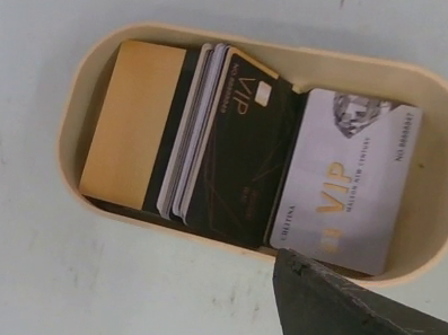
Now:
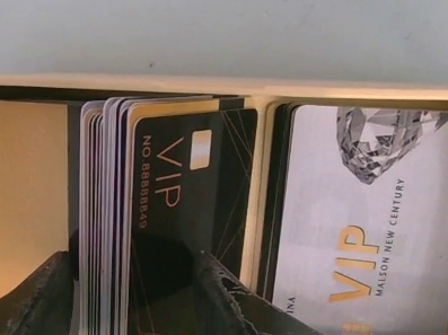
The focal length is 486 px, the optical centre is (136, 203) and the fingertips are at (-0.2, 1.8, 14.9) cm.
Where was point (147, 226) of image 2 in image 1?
[224, 117]
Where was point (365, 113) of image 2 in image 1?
[350, 97]
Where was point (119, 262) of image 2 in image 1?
[203, 134]
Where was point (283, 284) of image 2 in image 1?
[288, 196]
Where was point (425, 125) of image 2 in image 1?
[383, 109]
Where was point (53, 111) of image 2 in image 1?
[178, 52]
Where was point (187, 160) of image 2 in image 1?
[254, 94]
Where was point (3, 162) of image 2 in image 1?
[138, 77]
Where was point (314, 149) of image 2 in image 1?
[319, 113]
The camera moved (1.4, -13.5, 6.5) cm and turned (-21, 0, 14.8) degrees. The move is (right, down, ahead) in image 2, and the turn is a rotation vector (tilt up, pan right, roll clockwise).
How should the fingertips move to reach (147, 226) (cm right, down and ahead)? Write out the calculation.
In image 1: (224, 117)
Lens distortion: small
Corrected for the turn = (224, 117) rotated by (21, 0, -14.8) degrees = (184, -112)
Parallax in y = -112 − 226 = -338 px
Pixels from centre = -112 − 203 = -315 px
Depth = (focal length × move down − pixels from centre × move ahead) / parallax = (486 × (-13.5) − (-315) × 6.5) / (-338) = (-6561 − (-2047.5)) / (-338) = -4513.5 / (-338) = 13.4 cm
Right of the camera = (x − centre x) × depth / focal length = (147 − 136) × 13.4 / 486 = 0.3 cm
Down from the camera = (y − centre y) × depth / focal length = (226 − 203) × 13.4 / 486 = 0.6 cm
From the fingertips = (right, down, depth) − fingertips = (0.3, 0.6, 13.4) − (-0.2, 1.8, 14.9) = (0.5, -1.2, -1.5) cm
Between the fingers? no
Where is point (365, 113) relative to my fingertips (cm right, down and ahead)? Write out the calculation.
In image 1: (350, 97)
Lens distortion: small
Corrected for the turn = (350, 97) rotated by (21, 0, -14.8) degrees = (325, -181)
Parallax in y = -181 − 113 = -294 px
Pixels from centre = -181 − 203 = -384 px
Depth = (focal length × move down − pixels from centre × move ahead) / parallax = (486 × (-13.5) − (-384) × 6.5) / (-294) = (-6561 − (-2496)) / (-294) = -4065 / (-294) = 13.8 cm
Right of the camera = (x − centre x) × depth / focal length = (365 − 136) × 13.8 / 486 = 6.5 cm
Down from the camera = (y − centre y) × depth / focal length = (113 − 203) × 13.8 / 486 = -2.6 cm
From the fingertips = (right, down, depth) − fingertips = (6.5, -2.6, 13.8) − (-0.2, 1.8, 14.9) = (6.7, -4.4, -1.1) cm
Between the fingers? no
